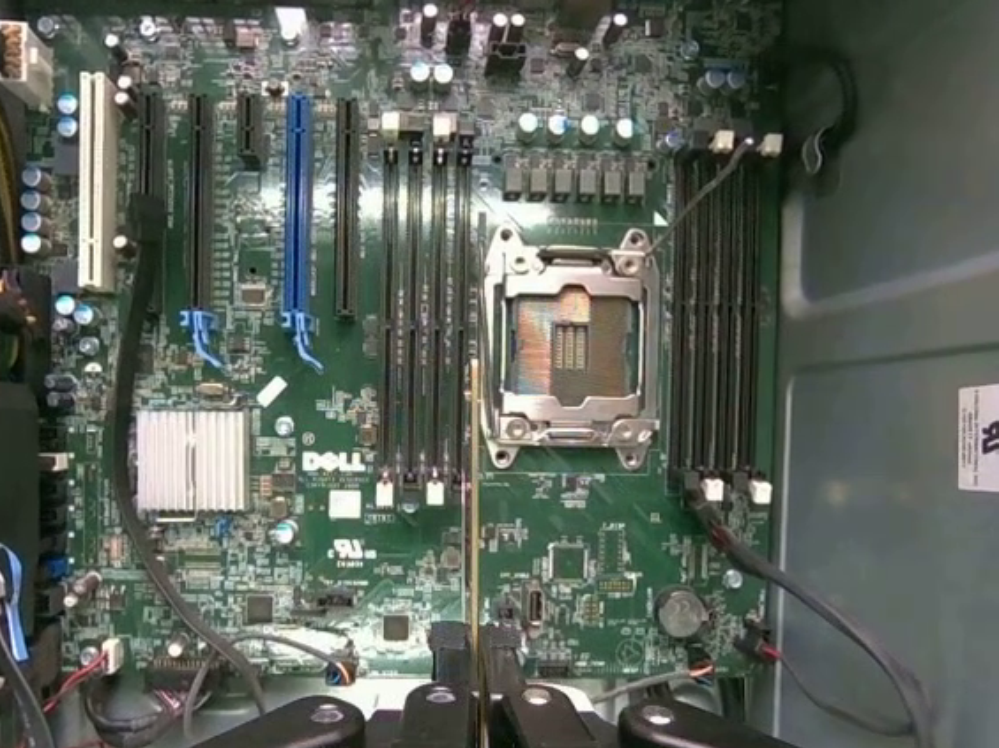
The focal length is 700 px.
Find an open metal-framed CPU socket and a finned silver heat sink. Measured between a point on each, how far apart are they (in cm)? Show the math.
Open metal-framed CPU socket: pixel (573, 345), depth ≈ 29.8 cm
Finned silver heat sink: pixel (191, 460), depth ≈ 29.2 cm
Gap in the image plane ≈ 16.9 cm
Depth gap = 29.8 - 29.2 = 0.6 cm
Distance = √(gap in the image plane² + depth gap²) = √(16.9² + 0.6²) = 16.9 cm
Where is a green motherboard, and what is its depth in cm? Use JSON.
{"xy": [345, 515], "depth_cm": 29.9}
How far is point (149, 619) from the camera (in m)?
0.299
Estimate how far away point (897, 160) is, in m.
0.238
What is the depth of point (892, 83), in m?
0.240
